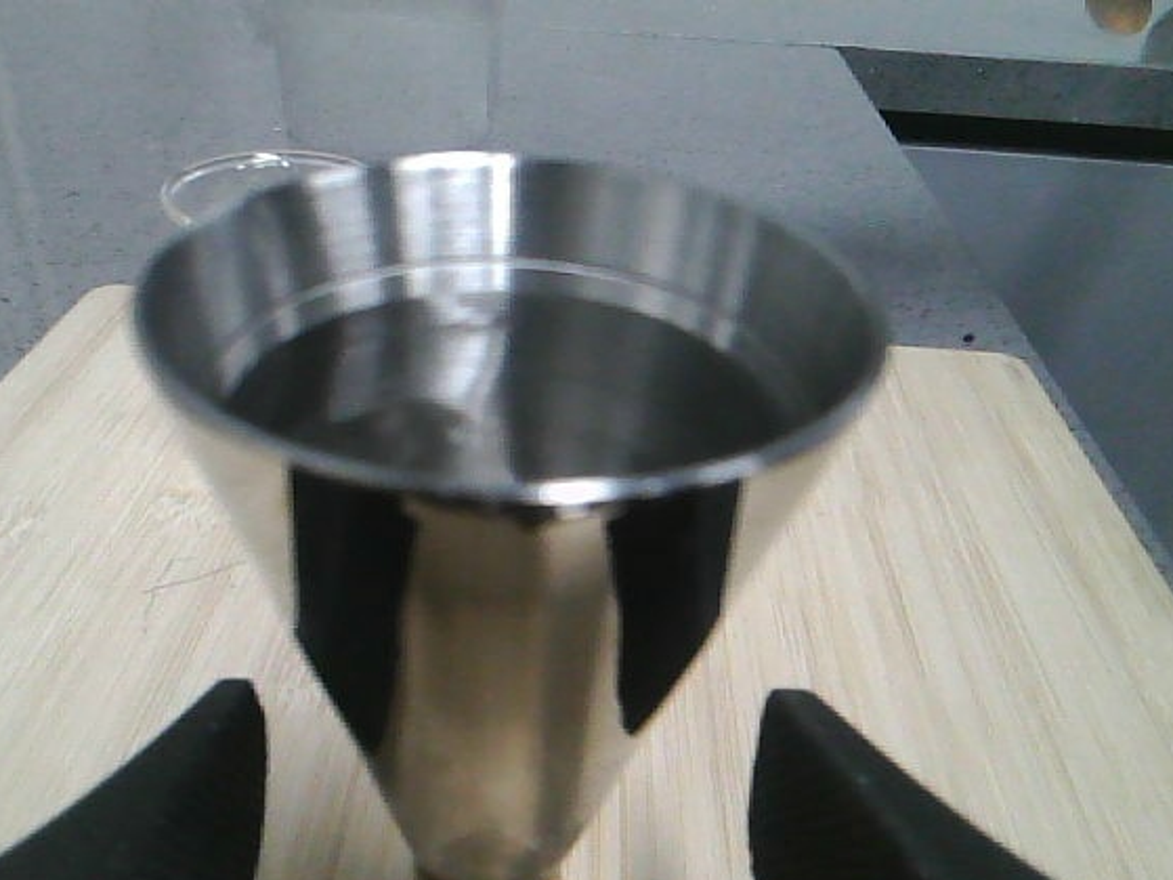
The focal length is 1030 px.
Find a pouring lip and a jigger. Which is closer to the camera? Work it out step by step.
Pouring lip: pixel (588, 492), depth ≈ 5.4 cm
Jigger: pixel (508, 404), depth ≈ 8.7 cm
Depths: 5.4 < 8.7
Closer to the camera: pouring lip
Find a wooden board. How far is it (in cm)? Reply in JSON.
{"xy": [51, 589], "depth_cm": 20.9}
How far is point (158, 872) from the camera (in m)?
0.082
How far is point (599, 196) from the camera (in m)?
0.090
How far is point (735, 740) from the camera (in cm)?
18.5
